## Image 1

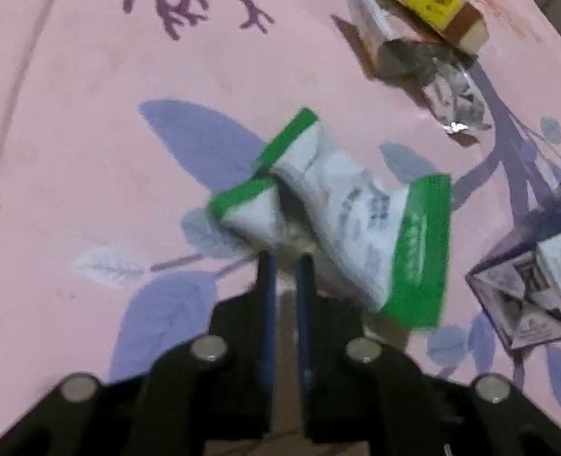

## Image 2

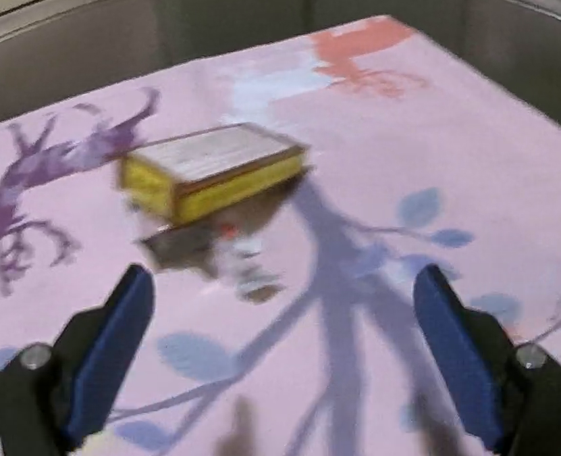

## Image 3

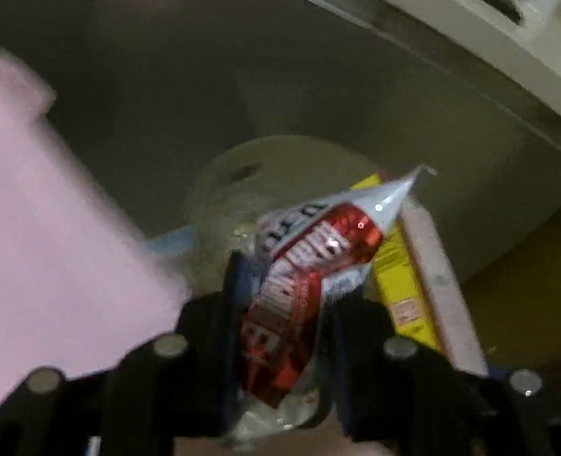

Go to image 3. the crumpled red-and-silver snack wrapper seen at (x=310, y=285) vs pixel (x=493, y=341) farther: Pixel (x=493, y=341).
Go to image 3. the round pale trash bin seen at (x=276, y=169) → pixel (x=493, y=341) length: 46cm.
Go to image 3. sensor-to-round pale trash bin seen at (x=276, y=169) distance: 39cm.
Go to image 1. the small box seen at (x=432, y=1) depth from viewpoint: 18cm.
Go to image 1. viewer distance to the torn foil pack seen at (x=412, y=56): 20cm.
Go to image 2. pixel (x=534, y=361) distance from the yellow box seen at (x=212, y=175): 18cm.
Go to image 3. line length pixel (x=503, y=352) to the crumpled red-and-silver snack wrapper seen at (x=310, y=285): 60cm.
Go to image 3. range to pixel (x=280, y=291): 10cm.
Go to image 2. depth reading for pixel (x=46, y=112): 39cm.
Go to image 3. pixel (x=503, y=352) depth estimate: 56cm.
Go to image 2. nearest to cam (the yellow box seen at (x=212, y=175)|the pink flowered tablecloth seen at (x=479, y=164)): The yellow box.
